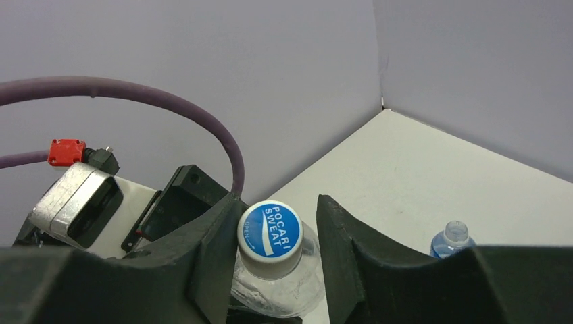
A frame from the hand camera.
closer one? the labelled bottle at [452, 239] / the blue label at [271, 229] the blue label
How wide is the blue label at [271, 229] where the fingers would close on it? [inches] 0.9 in
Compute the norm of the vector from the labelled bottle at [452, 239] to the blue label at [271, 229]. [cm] 37.1 cm
